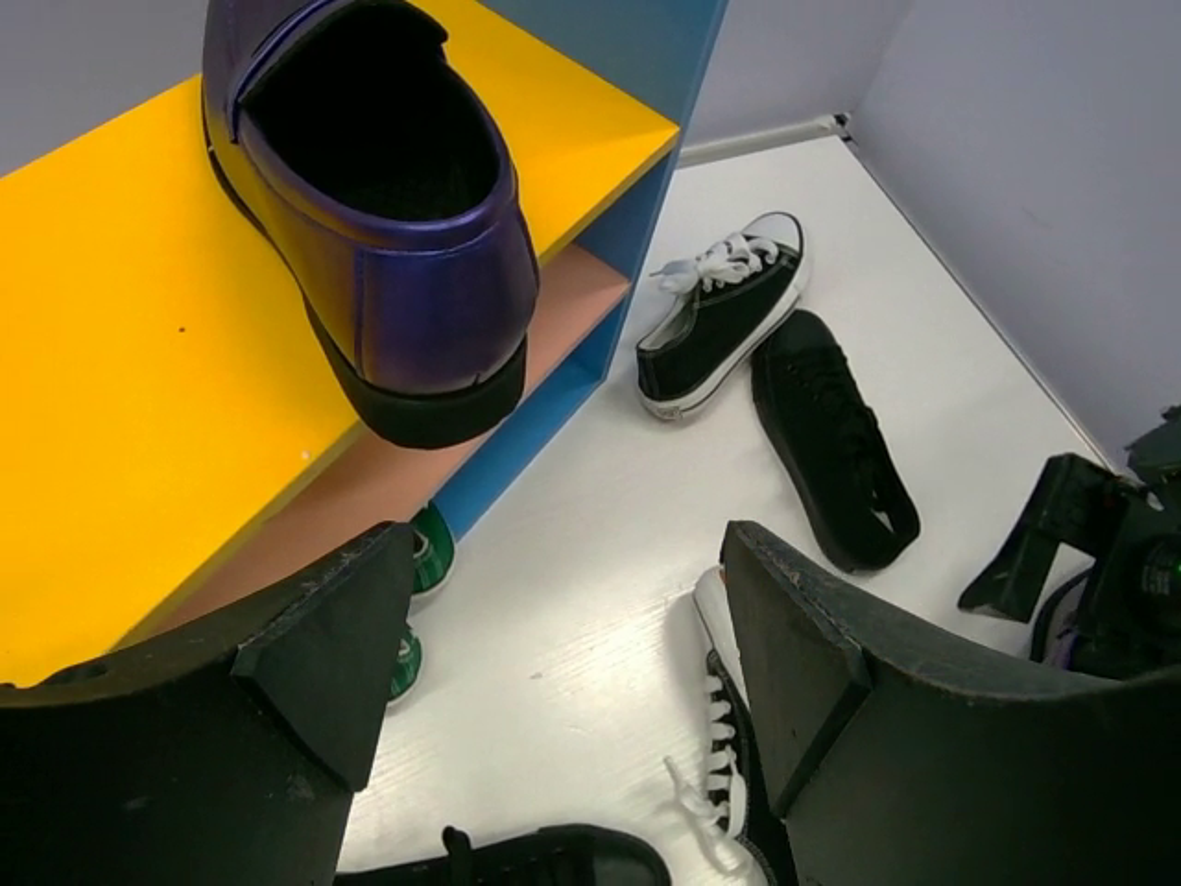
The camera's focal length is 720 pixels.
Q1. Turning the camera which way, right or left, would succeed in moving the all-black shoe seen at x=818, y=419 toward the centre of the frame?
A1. Right

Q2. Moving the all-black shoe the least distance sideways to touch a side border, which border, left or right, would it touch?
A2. Right

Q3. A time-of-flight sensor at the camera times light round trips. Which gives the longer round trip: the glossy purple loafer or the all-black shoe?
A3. The all-black shoe

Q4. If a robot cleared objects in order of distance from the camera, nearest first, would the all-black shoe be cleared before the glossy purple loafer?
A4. No

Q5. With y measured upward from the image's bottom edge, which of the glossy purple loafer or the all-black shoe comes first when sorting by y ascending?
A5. The all-black shoe

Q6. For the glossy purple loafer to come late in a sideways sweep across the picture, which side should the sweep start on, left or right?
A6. Right

